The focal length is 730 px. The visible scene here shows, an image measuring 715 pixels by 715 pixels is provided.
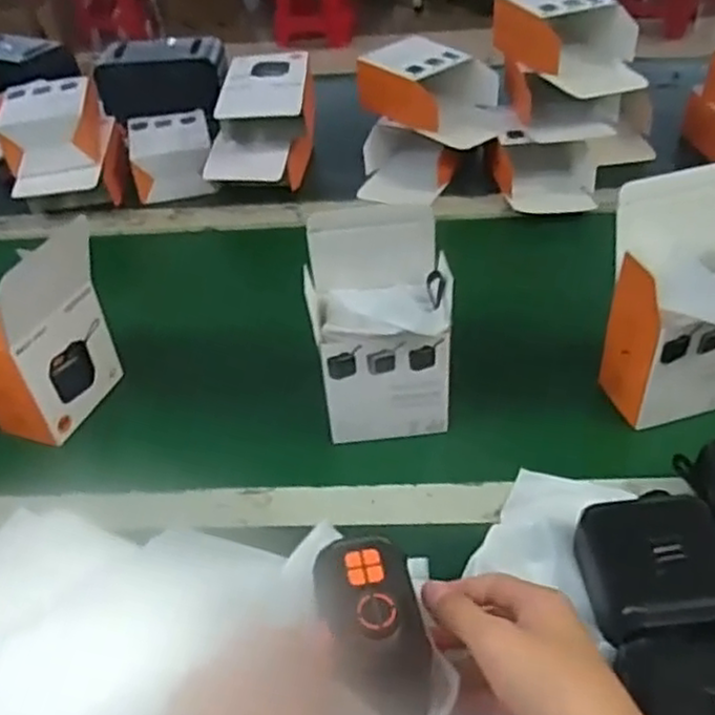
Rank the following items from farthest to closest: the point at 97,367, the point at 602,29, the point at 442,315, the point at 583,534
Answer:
the point at 602,29 → the point at 97,367 → the point at 442,315 → the point at 583,534

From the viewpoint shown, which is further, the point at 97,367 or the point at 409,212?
the point at 97,367

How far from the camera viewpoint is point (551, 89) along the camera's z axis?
84.1 cm

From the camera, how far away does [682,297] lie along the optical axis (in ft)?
1.690

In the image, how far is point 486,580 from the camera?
450mm

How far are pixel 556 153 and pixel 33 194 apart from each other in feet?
2.048

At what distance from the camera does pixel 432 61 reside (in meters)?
0.894

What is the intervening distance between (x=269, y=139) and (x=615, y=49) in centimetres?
42.2

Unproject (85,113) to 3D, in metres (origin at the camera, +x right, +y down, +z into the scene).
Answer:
(-0.316, -0.283, 0.867)

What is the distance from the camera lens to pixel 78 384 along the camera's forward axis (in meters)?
0.649

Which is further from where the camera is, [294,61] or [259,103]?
[294,61]

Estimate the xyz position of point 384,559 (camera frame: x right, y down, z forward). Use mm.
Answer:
(16, 116, 419)

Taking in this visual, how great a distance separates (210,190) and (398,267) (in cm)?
46.5

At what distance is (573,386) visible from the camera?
66.4 centimetres

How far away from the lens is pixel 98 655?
0.479 metres

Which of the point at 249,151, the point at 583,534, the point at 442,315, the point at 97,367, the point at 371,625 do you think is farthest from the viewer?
the point at 249,151

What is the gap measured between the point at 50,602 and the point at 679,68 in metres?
1.146

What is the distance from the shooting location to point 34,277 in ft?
1.878

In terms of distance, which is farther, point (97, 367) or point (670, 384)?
point (97, 367)

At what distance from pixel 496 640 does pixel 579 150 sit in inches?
27.49

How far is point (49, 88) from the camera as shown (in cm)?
89.8

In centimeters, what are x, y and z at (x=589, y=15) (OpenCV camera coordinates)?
(26.3, -38.7, 83.1)

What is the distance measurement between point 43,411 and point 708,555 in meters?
0.519
